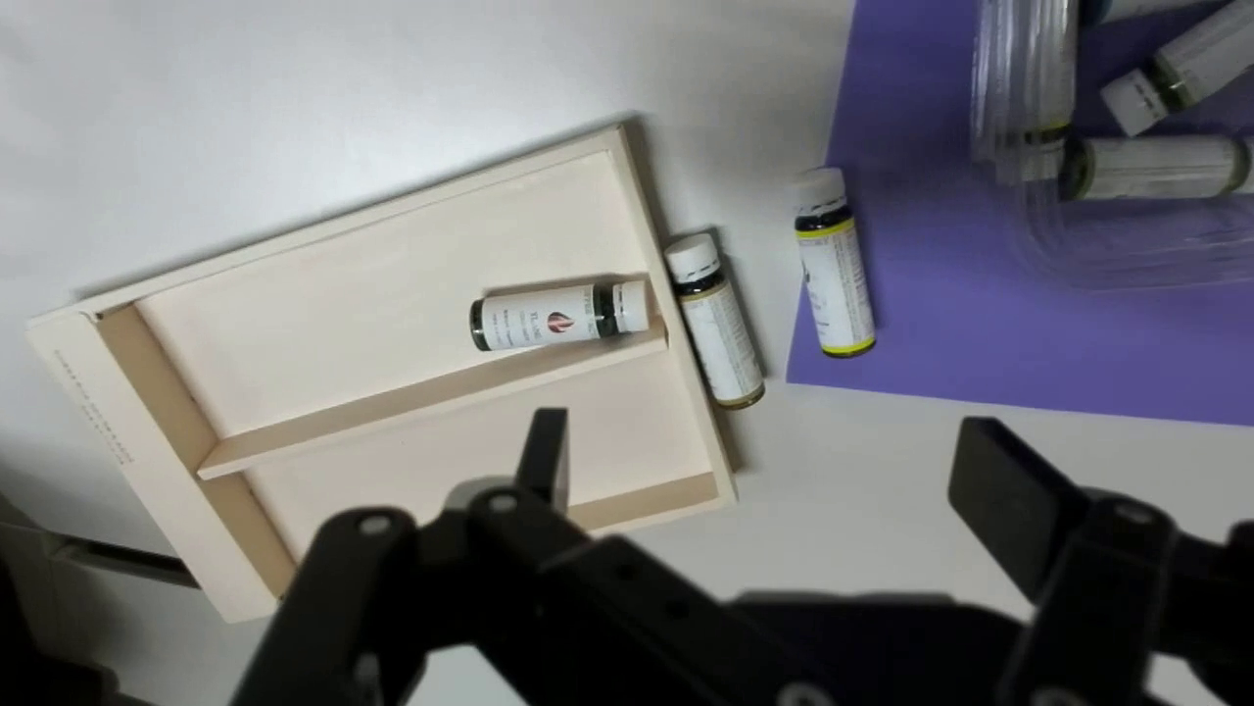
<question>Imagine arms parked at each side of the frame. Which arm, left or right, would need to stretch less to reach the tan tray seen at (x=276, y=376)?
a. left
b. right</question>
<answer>a.</answer>
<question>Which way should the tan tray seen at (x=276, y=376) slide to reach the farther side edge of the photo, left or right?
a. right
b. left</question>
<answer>a.</answer>
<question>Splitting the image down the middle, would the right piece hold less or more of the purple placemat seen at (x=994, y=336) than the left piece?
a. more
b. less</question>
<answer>a.</answer>
